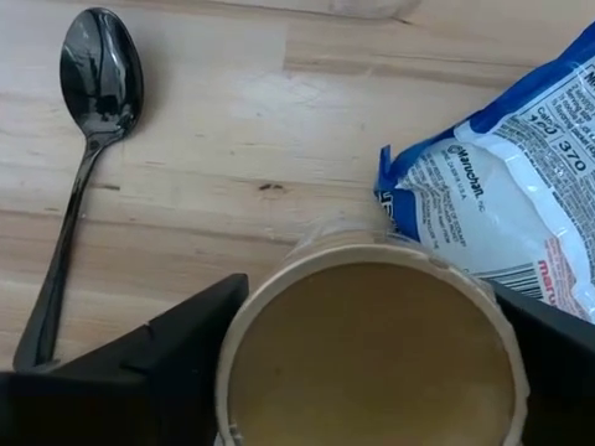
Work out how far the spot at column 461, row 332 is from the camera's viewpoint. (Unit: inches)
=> 3.0 in
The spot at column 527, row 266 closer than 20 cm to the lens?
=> yes
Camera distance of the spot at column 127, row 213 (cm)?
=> 19.4 cm
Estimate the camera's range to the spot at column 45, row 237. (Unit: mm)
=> 199 mm
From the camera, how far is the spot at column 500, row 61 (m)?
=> 0.172 m
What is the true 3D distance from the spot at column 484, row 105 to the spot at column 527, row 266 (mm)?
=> 81 mm
